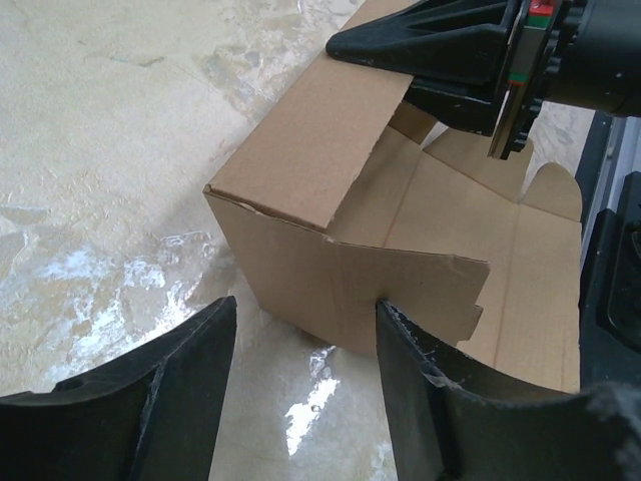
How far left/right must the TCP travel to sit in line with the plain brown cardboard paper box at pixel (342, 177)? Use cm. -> 1.4 to the right
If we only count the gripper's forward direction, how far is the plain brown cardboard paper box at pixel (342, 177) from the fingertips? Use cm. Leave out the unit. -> 3.4
